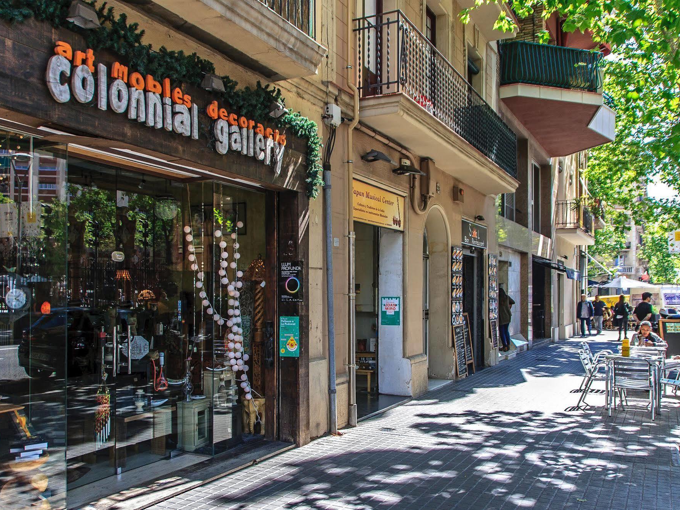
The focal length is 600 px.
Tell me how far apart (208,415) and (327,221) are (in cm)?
278

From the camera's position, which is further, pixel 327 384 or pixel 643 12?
pixel 643 12

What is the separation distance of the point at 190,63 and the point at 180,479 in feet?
12.8

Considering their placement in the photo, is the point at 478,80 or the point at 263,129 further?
the point at 478,80

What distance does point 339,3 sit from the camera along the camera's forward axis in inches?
333

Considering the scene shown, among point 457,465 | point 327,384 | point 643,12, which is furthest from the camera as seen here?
point 643,12

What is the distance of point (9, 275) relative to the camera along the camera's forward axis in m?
4.32

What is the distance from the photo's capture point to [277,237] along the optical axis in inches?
286

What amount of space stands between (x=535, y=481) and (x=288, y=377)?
9.53 feet

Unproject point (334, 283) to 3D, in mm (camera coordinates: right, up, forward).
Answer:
(-74, -381, 8000)

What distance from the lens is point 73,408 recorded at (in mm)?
6274

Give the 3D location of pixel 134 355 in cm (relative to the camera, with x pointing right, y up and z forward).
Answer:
(-239, -117, 695)

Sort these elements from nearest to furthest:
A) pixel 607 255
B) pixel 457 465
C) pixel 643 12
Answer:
pixel 457 465
pixel 643 12
pixel 607 255

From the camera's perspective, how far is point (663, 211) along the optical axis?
24680 millimetres

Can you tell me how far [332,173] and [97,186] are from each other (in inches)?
117

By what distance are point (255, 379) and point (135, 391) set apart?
4.50 ft

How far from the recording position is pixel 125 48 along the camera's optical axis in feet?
15.4

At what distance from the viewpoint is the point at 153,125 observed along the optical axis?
501 centimetres

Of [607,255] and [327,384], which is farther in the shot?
[607,255]

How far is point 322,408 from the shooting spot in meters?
7.50

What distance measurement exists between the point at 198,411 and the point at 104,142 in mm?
3232

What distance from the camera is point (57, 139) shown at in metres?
4.71

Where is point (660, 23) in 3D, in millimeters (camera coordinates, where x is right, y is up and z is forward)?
(5125, 3699, 9548)
